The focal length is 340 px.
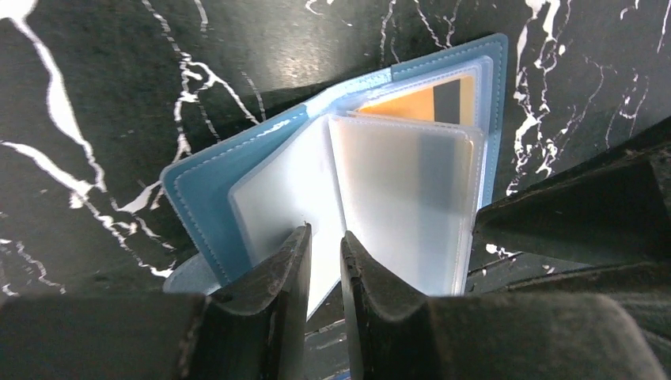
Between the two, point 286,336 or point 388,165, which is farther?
point 388,165

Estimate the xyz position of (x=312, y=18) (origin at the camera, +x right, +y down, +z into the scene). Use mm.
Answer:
(-6, -65, 126)

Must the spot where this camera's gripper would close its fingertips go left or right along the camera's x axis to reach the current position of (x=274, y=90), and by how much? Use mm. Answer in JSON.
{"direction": "left", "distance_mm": 19}

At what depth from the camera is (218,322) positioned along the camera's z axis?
42mm

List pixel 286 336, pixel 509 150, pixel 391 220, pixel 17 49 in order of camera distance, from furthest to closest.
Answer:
pixel 509 150
pixel 391 220
pixel 17 49
pixel 286 336

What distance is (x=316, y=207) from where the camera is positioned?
0.477 feet

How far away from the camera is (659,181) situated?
0.320 ft

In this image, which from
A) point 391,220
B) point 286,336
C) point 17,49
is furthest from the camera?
point 391,220

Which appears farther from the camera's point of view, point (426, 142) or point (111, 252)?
point (111, 252)

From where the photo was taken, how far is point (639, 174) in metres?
0.098

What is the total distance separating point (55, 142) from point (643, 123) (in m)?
0.318

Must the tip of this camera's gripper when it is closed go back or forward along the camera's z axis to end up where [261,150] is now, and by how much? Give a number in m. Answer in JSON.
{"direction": "back", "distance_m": 0.026}

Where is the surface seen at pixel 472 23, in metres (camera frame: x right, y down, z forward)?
(0.062, -0.074, 0.147)

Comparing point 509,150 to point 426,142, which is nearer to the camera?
point 426,142

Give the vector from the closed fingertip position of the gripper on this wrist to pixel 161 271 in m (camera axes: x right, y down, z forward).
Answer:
(-0.079, 0.020, 0.014)

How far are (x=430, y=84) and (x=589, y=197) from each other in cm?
7.4

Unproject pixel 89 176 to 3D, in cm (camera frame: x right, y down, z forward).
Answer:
(-9.3, -0.6, 13.1)

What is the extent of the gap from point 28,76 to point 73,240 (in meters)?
0.067

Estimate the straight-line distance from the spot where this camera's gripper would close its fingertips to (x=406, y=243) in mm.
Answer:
37

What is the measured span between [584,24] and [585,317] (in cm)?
19.1

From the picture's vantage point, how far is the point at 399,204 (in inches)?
5.60

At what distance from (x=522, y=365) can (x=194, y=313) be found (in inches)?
1.23

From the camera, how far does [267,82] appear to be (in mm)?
134

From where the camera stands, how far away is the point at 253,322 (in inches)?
1.83

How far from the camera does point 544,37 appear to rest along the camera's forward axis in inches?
6.37

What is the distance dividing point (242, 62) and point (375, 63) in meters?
0.054

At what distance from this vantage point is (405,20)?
13.7 cm
